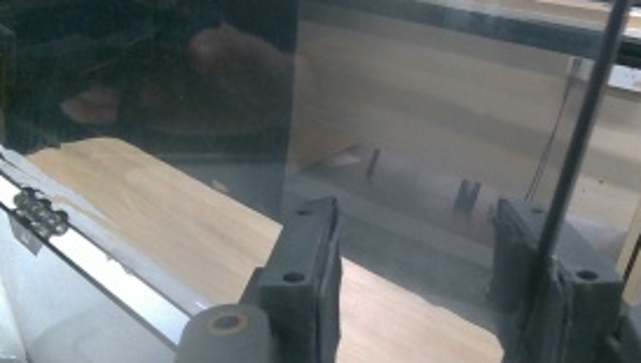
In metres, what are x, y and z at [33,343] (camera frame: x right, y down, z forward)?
(-0.127, 0.072, 0.237)

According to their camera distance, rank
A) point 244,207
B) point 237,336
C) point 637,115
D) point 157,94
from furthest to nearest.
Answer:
point 637,115 → point 157,94 → point 244,207 → point 237,336

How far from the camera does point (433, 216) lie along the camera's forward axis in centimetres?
8.7

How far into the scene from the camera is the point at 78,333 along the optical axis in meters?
0.19

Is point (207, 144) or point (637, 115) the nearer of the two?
point (207, 144)

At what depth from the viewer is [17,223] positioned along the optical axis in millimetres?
190

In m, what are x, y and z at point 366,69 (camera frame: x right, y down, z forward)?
(0.008, -0.020, 0.092)

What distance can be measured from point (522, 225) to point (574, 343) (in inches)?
0.74

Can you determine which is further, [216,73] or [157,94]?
[157,94]

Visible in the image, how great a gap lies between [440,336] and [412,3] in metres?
0.06

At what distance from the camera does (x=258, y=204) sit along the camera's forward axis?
0.405ft

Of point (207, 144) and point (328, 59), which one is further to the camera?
point (207, 144)

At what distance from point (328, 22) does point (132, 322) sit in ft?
0.31

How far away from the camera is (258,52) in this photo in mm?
113

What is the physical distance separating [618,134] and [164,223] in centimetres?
119.8

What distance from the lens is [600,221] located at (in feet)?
3.96

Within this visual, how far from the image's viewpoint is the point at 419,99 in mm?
85

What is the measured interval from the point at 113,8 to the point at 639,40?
815mm

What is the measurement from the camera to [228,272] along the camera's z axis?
0.440 ft

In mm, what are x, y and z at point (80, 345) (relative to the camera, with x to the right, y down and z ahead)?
(-86, 59, 190)

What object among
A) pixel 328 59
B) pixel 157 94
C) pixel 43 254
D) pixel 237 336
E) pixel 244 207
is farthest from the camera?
pixel 43 254

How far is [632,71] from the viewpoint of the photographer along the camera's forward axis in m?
1.03
